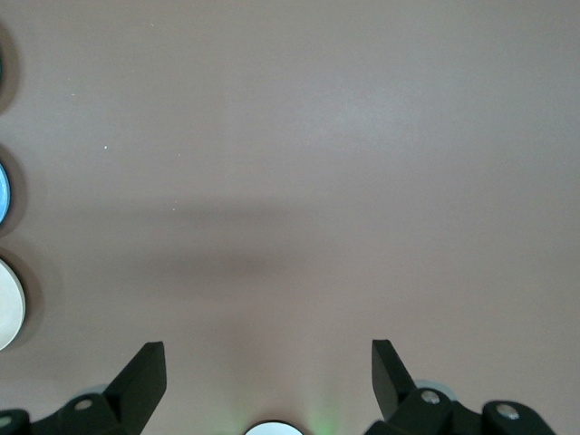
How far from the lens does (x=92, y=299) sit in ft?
2.197

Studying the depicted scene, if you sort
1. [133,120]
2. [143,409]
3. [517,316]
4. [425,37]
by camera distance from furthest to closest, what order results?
[517,316] > [133,120] > [425,37] > [143,409]

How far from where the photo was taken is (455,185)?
60.3 cm

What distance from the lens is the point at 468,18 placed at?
55.0cm

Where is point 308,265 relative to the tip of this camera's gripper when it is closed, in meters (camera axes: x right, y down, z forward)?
(0.040, 0.026, 0.478)

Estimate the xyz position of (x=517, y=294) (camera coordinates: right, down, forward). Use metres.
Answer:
(0.414, 0.138, 0.638)

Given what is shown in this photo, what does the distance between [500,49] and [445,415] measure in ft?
2.090

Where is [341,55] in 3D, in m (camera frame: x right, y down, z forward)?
(0.080, -0.266, 0.569)

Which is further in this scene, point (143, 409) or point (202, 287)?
point (202, 287)

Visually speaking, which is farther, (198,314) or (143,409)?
(198,314)

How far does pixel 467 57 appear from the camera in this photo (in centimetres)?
56.2

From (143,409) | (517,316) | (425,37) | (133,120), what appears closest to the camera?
(143,409)

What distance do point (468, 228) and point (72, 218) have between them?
0.716 m

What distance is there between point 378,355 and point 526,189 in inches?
23.72

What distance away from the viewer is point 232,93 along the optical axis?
1.924 ft

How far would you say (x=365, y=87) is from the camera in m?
0.577

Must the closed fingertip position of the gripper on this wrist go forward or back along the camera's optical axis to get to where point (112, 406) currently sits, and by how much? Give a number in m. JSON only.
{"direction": "back", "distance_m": 0.054}

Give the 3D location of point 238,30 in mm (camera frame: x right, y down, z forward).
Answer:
(-87, -307, 566)

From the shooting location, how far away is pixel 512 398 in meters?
0.681

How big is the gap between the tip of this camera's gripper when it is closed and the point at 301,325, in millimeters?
523

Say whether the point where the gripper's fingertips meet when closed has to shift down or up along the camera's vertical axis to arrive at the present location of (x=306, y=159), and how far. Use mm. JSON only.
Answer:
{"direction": "up", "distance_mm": 163}

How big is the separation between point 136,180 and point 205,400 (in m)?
0.455

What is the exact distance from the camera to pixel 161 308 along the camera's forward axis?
668 mm

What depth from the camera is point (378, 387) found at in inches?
5.53

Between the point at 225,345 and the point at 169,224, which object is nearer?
the point at 169,224

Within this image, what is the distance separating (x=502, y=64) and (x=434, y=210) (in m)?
0.258

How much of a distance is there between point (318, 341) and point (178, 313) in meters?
0.274
